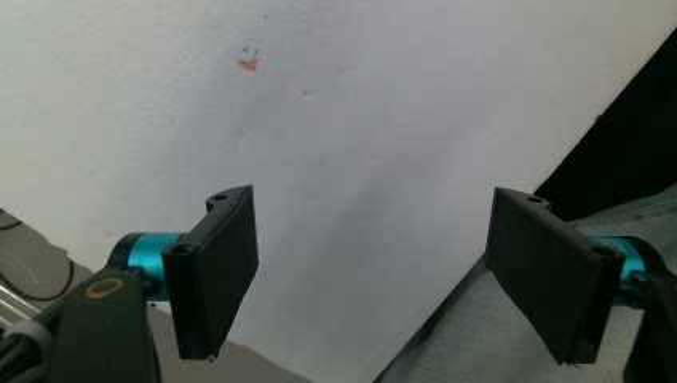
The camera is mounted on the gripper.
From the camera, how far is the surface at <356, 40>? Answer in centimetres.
Depth: 15.6 cm.
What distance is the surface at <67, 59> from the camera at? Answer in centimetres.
The camera is 16.0 cm from the surface at <67, 59>.
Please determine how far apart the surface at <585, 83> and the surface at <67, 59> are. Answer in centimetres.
About 23.9 cm, straight-line.
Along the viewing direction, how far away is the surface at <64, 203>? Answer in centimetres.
The depth is 17.3 cm.
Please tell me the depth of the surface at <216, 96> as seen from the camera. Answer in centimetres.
Looks like 16.2 cm.
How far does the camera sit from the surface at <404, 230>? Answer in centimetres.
17.3 cm.
